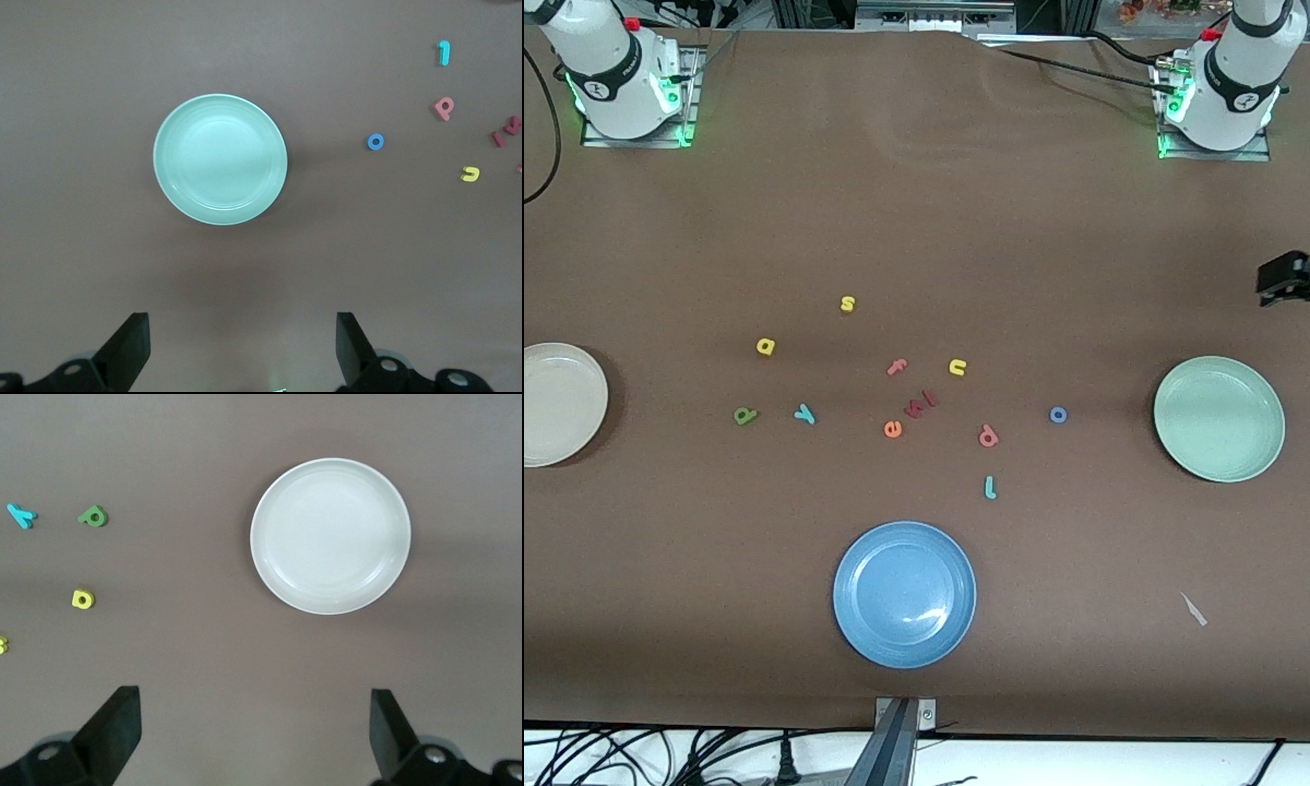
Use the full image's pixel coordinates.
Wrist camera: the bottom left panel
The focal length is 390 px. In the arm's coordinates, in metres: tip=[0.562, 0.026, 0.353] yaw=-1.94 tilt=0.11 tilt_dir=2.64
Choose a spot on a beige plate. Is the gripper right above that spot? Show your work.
Beige plate: pixel (332, 536)
Where the gripper would land: (277, 541)
Gap right in the image: about 0.071 m
Gap up in the image: about 0.005 m
Image right, in the arm's axes = (cos(yaw), sin(yaw)) = (cos(-1.94), sin(-1.94)) = (-0.361, -0.933)
Image up, in the arm's axes = (-sin(yaw), cos(yaw)) = (0.933, -0.361)
Move = gap right * image right + gap up * image up = 0.071 * (-0.361, -0.933) + 0.005 * (0.933, -0.361) = (-0.021, -0.068) m
Goal = tip + move = (0.562, 0.026) + (-0.021, -0.068) = (0.541, -0.042) m
Distance to move = sqrt((-0.021)^2 + (-0.068)^2) = 0.071 m
Lined up (within 0.02 m)? 0.071 >= 0.02, so no
